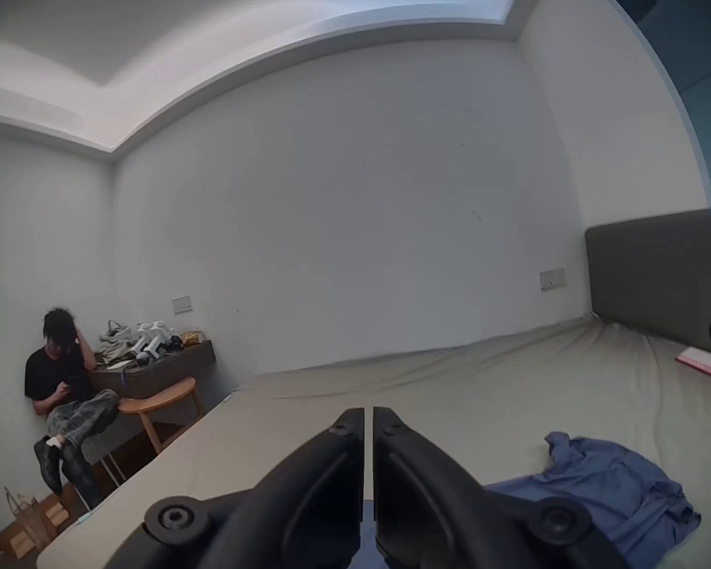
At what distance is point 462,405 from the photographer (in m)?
0.74

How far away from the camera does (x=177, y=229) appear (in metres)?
1.48

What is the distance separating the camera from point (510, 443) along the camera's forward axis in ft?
1.65

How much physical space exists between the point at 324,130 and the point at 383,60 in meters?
0.60

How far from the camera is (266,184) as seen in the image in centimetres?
137.4

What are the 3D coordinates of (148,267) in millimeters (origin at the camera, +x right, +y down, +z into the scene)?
(-1487, -137, 1543)

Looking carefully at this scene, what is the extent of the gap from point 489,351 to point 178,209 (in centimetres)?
199.4

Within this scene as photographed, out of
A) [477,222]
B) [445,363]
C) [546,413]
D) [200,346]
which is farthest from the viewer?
[200,346]

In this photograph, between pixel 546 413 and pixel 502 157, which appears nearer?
pixel 546 413

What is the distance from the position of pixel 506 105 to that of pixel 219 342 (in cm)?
222.1

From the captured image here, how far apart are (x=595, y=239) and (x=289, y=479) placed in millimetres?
1614

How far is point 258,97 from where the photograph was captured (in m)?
1.35

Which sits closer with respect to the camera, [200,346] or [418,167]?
[418,167]

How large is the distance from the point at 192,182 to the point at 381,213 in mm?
1231

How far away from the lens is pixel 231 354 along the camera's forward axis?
1.48 meters

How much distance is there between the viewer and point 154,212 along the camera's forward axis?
1511 mm

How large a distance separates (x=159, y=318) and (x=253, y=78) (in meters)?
1.75

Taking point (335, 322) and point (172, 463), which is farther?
point (335, 322)

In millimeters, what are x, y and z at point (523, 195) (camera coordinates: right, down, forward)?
(883, -480, 1178)

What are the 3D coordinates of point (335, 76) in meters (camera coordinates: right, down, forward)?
(-0.136, -1.239, 1.280)

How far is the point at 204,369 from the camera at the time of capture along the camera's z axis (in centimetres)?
152.0

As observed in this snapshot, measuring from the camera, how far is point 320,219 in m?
1.34

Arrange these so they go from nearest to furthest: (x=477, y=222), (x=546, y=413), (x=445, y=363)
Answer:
(x=546, y=413)
(x=445, y=363)
(x=477, y=222)
